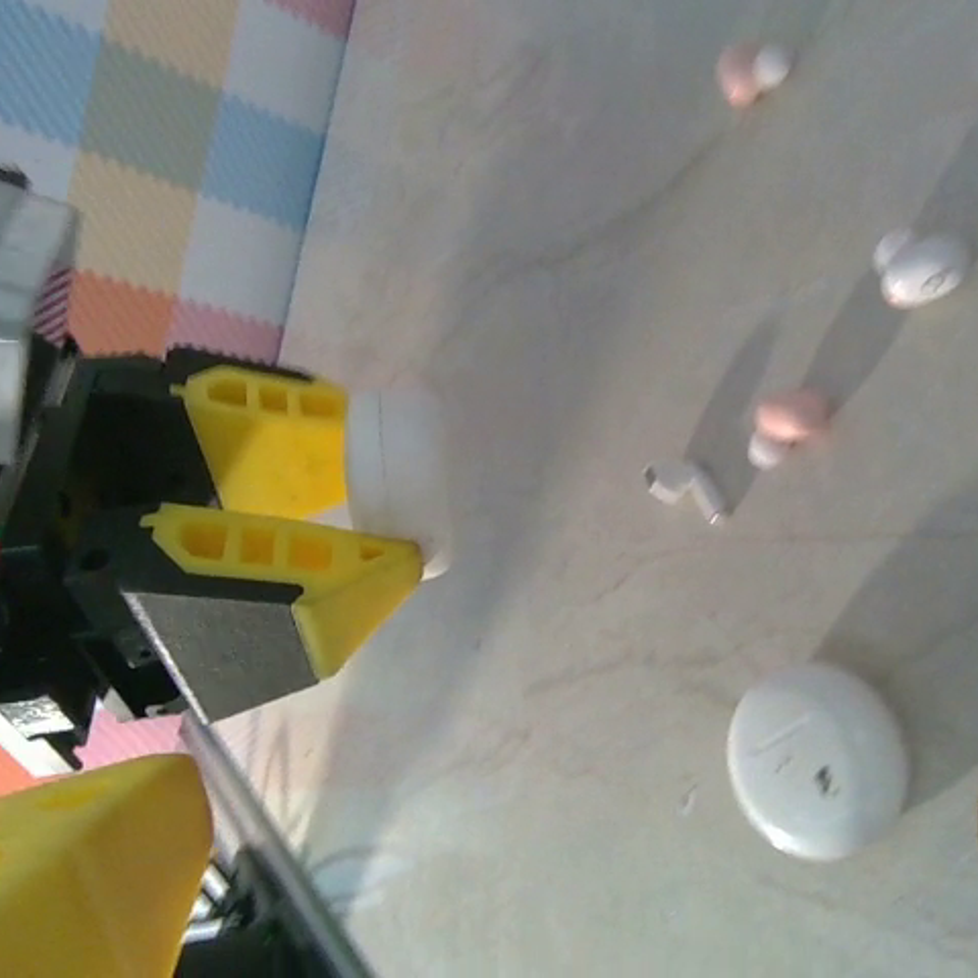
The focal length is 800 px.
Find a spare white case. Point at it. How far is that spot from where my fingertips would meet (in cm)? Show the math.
Where the fingertips would meet: at (592, 793), depth ≈ 9.3 cm
Spare white case: at (818, 761), depth ≈ 20.0 cm
Forward = object depth - fingertip depth = 20.0 - 9.3 = 10.7 cm
Right of the fingertips ≈ 5.8 cm
Down from the fingertips ≈ 3.2 cm
Straight-line distance = √(forward² + right² + down²) = √(10.7² + 5.8² + 3.2²) = 12.6 cm
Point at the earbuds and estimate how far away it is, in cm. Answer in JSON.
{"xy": [789, 418], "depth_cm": 23.5}
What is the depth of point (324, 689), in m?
0.484
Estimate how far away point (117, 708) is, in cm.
20.5
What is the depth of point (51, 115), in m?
0.592
